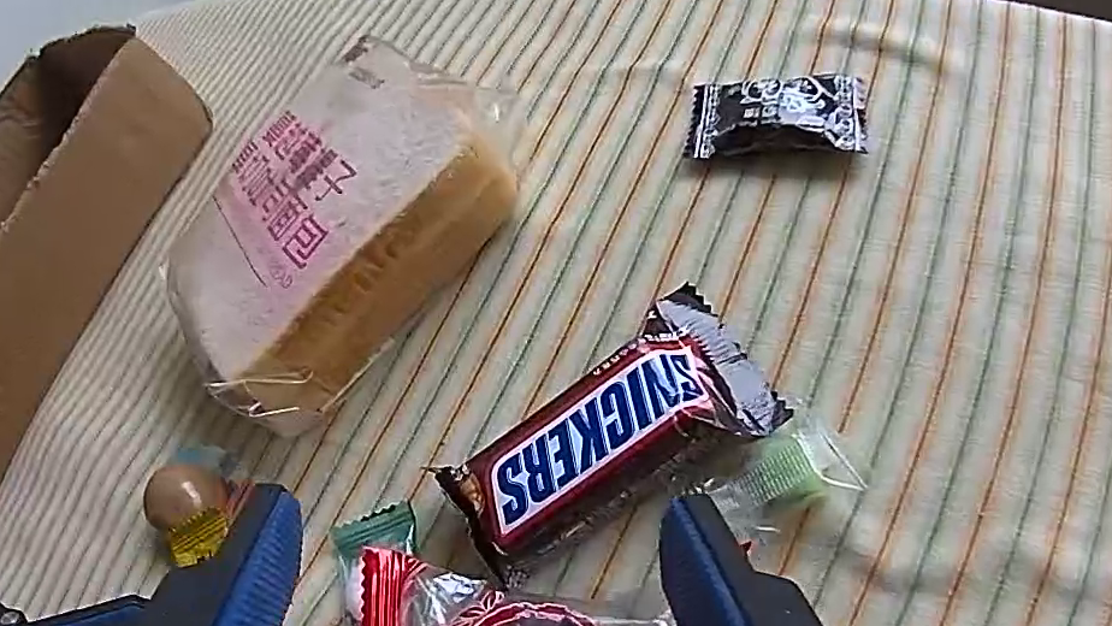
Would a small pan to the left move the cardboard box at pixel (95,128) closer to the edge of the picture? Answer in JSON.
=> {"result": "no"}
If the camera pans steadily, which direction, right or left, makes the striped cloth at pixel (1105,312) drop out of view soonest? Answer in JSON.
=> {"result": "left"}
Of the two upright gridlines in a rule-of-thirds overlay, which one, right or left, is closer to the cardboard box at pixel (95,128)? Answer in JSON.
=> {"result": "left"}
